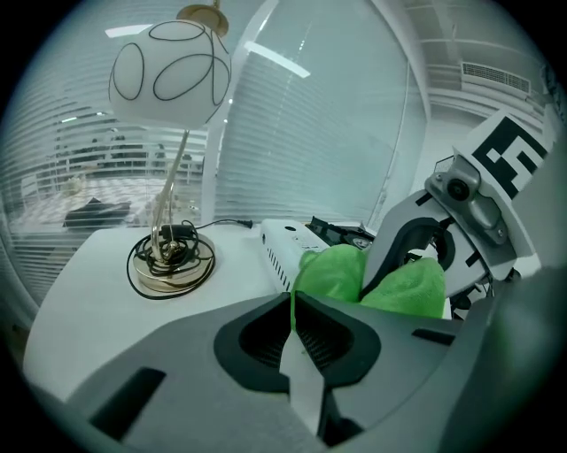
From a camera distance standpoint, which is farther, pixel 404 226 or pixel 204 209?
pixel 204 209

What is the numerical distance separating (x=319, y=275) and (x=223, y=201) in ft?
1.235

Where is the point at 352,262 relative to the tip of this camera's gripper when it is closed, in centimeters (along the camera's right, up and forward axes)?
(5.2, 2.0, 0.5)

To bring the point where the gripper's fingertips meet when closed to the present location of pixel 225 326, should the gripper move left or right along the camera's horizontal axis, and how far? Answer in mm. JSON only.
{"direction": "left", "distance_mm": 38}

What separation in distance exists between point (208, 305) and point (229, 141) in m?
0.393

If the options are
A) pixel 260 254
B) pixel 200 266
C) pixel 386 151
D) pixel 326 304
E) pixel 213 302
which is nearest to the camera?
pixel 326 304

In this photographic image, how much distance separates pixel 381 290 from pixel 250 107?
0.474 m

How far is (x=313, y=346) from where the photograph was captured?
0.075m

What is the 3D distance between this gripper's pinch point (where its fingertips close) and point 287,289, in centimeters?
6.1

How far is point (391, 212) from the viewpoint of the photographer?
0.111 m

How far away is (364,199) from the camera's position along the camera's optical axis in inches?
31.01

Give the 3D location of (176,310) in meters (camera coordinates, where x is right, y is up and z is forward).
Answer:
(-0.148, -0.114, 0.131)

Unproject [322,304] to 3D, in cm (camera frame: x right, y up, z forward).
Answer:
(2.3, -5.3, 8.1)

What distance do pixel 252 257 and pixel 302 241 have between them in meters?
0.127

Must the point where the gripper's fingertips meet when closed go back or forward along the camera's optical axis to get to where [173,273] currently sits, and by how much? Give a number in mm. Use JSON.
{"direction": "forward", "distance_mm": 51}

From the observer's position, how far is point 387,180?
33.78 inches

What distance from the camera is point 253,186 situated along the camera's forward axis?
1.378 ft

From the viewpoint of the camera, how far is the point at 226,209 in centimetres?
40.6

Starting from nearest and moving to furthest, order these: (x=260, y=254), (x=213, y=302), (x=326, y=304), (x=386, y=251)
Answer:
(x=326, y=304) → (x=386, y=251) → (x=213, y=302) → (x=260, y=254)

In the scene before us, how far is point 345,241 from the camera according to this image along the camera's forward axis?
0.249 m

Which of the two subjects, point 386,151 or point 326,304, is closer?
point 326,304

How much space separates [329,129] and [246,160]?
351 millimetres

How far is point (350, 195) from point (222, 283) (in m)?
0.722

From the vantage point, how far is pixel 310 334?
0.259 ft

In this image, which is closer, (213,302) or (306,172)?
(213,302)

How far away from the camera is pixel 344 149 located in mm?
531

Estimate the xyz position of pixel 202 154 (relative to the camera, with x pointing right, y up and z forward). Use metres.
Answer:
(-0.217, 0.184, 0.284)
